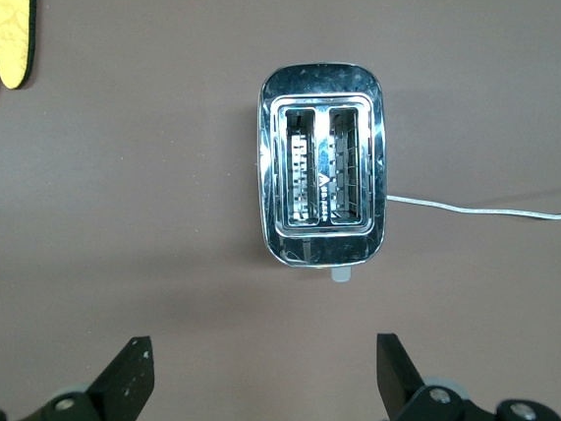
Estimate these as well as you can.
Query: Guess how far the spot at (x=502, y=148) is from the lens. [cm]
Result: ~62.6 cm.
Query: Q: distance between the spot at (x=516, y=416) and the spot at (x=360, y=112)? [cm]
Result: ~39.6 cm.
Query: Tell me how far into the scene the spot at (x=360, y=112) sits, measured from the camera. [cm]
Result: ~45.0 cm.
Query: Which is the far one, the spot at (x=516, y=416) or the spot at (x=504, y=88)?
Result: The spot at (x=504, y=88).
